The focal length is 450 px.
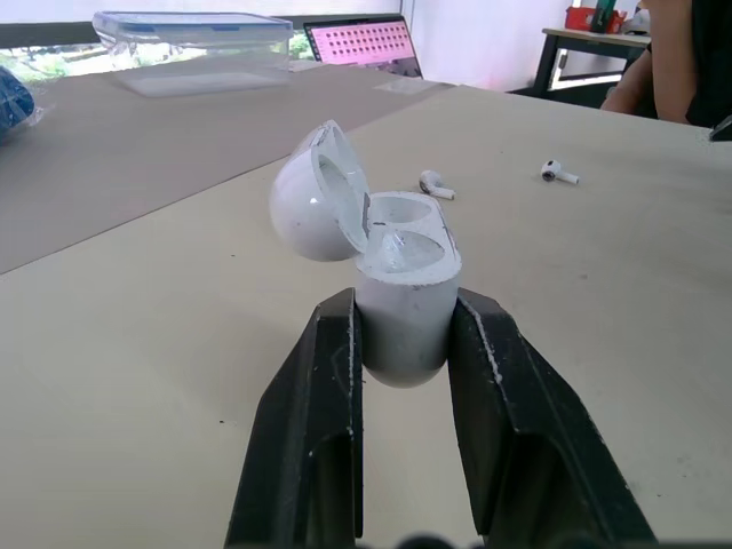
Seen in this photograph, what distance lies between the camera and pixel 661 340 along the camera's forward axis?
0.620ft

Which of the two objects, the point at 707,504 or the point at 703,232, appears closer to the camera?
the point at 707,504

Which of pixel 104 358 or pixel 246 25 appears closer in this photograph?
pixel 104 358

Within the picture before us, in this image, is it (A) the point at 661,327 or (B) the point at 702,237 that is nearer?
(A) the point at 661,327

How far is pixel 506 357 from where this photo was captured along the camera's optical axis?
7.0 centimetres

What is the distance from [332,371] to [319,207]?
0.025 m

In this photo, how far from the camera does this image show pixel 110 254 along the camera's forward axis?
21.4 cm

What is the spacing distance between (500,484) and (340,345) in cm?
3.1

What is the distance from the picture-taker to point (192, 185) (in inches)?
11.30

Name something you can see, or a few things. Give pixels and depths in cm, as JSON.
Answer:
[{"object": "white earbud case", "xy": [395, 293], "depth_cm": 7.7}, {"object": "case lid", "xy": [317, 195], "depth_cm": 7.1}]

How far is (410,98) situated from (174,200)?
0.362m

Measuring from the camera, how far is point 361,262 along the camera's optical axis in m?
0.080

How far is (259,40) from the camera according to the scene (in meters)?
0.508

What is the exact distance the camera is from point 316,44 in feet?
3.094

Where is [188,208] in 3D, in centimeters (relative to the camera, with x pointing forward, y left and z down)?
(26.1, 10.4, -3.7)

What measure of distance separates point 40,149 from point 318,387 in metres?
0.355

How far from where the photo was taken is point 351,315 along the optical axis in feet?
0.263

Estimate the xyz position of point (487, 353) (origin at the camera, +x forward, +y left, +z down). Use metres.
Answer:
(0.070, -0.019, 0.013)
